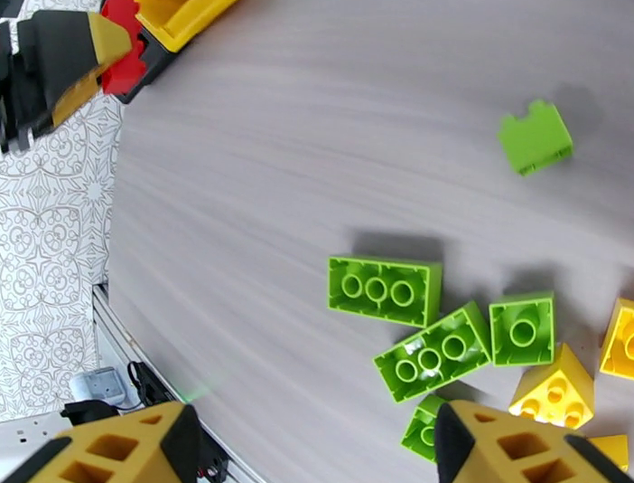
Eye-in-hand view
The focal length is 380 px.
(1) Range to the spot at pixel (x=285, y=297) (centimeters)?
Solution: 27.8 centimeters
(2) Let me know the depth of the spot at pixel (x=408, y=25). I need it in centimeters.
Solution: 19.9 centimeters
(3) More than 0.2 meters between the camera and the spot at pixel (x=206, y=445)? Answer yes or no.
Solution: Yes
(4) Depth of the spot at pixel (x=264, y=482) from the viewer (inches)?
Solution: 12.6 inches
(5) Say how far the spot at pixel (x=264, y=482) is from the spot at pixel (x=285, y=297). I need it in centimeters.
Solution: 20.6 centimeters
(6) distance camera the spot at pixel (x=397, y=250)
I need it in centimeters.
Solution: 21.8 centimeters
